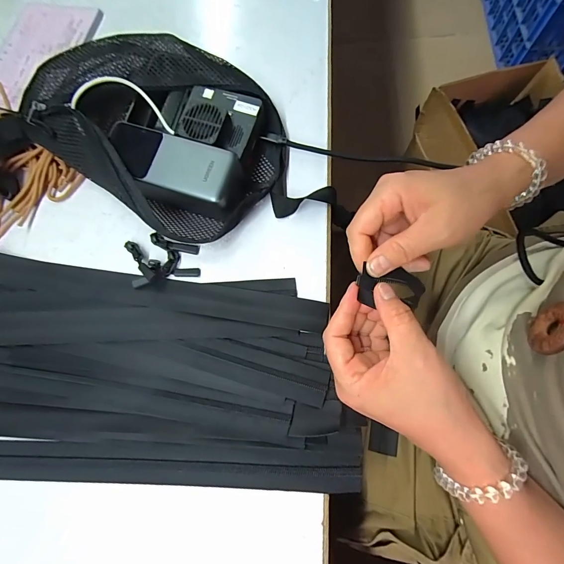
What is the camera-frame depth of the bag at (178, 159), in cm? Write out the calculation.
Opposite edges: (63, 51), (265, 197)
True size across the line of sight ≈ 25.9 cm
Size in the image = √((265 − 63)² + (197 − 51)²) = 249 px
Focal length ≈ 330 px
Depth = focal length × true size ÷ size in the image = 330 × 25.9 ÷ 249 = 34.3 cm
